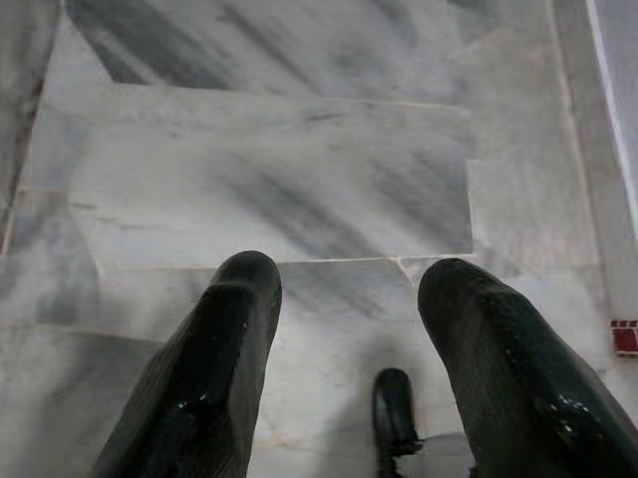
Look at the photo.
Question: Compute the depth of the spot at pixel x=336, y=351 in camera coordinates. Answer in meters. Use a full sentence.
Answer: The spot at pixel x=336, y=351 lies at roughly 0.678 meters from the camera.

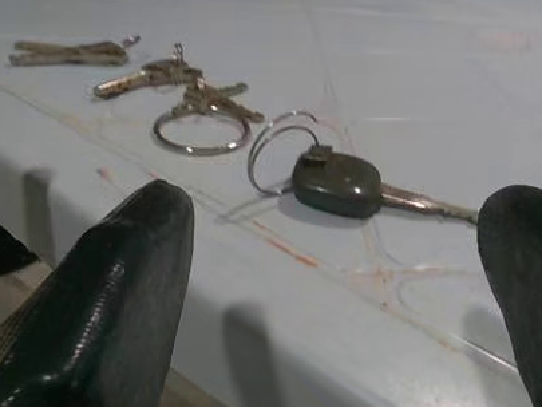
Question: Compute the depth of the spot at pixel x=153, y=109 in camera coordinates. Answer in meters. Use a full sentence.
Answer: The spot at pixel x=153, y=109 lies at roughly 0.247 meters from the camera.

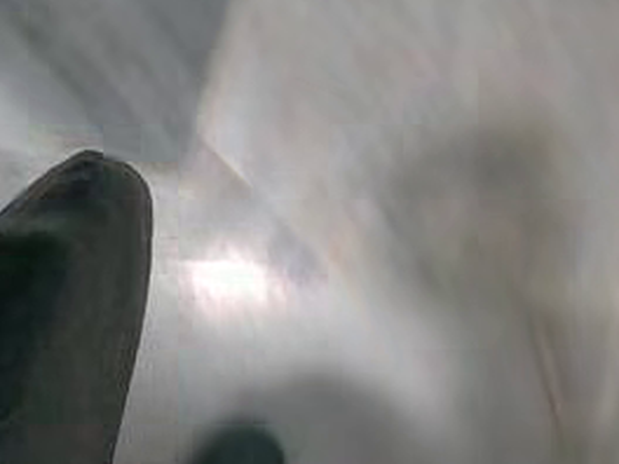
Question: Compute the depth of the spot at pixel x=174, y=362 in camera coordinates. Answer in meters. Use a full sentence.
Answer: The spot at pixel x=174, y=362 lies at roughly 0.646 meters from the camera.

